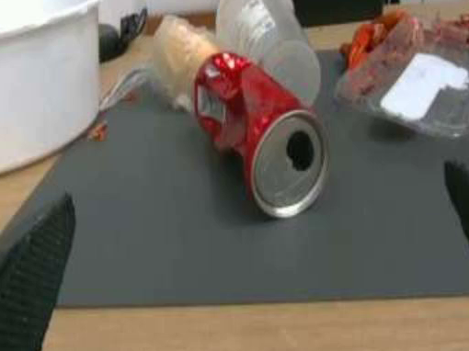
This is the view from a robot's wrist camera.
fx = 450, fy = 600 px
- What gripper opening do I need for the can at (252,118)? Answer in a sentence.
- The can at (252,118) measures 1.9 in across.
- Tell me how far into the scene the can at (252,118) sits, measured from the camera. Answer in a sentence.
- In this image, the depth of the can at (252,118) is roughly 10.5 in.
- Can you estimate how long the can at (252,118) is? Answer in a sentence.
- The longest visible dimension of the can at (252,118) is 5.2 in.
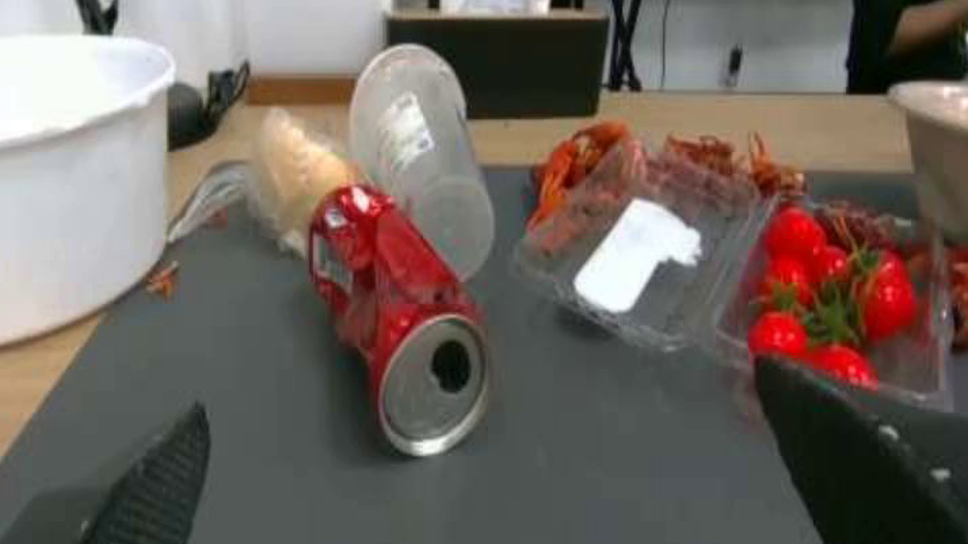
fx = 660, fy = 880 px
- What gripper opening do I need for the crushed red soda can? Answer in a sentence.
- The crushed red soda can measures 2.4 in across.
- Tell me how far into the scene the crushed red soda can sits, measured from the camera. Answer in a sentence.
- In this image, the depth of the crushed red soda can is roughly 10.9 in.
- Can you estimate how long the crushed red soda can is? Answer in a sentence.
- The longest visible dimension of the crushed red soda can is 5.3 in.
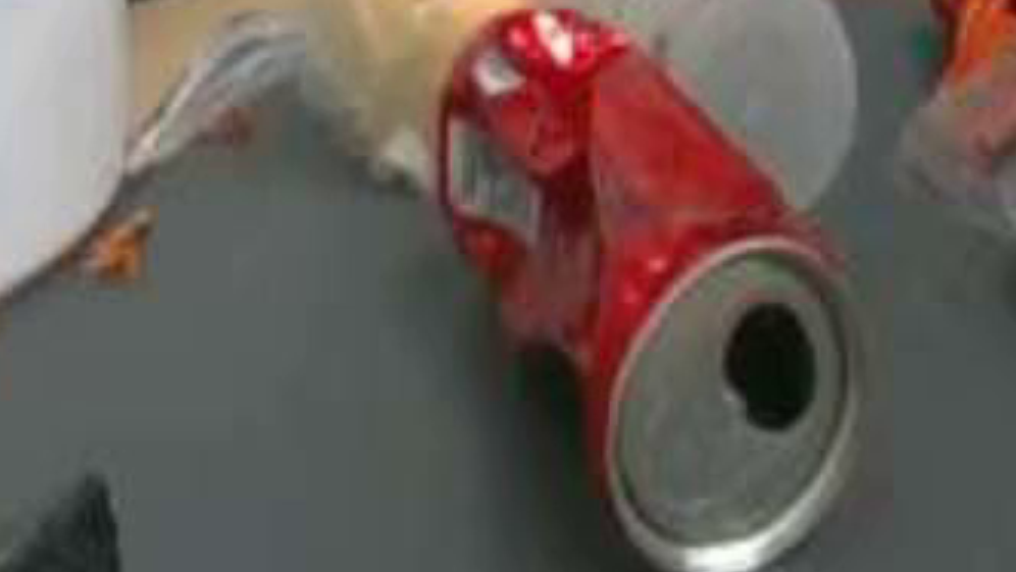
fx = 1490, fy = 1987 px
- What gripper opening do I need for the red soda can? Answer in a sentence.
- The red soda can measures 2.1 in across.
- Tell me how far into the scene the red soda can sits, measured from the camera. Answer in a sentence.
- In this image, the depth of the red soda can is roughly 10.7 in.
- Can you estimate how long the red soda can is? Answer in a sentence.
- The longest visible dimension of the red soda can is 5.3 in.
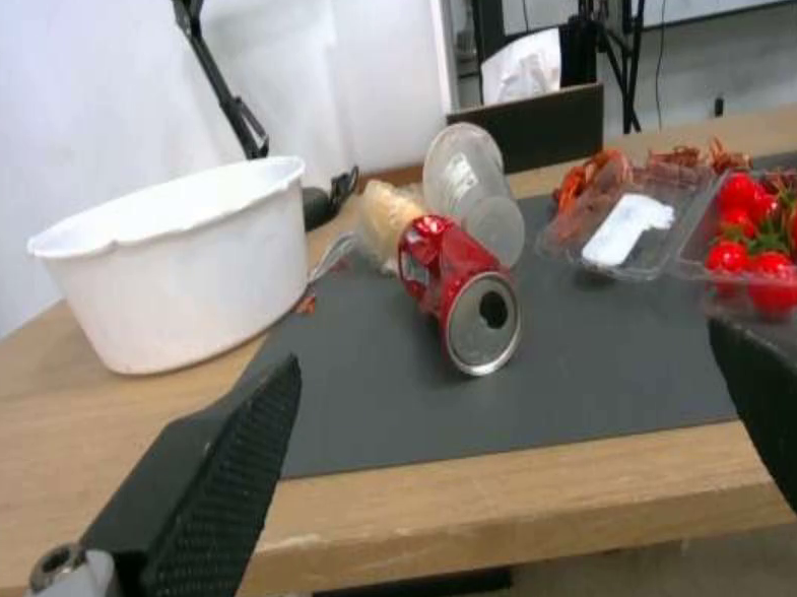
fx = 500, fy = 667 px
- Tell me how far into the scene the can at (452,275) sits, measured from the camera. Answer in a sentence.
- In this image, the depth of the can at (452,275) is roughly 12.1 in.
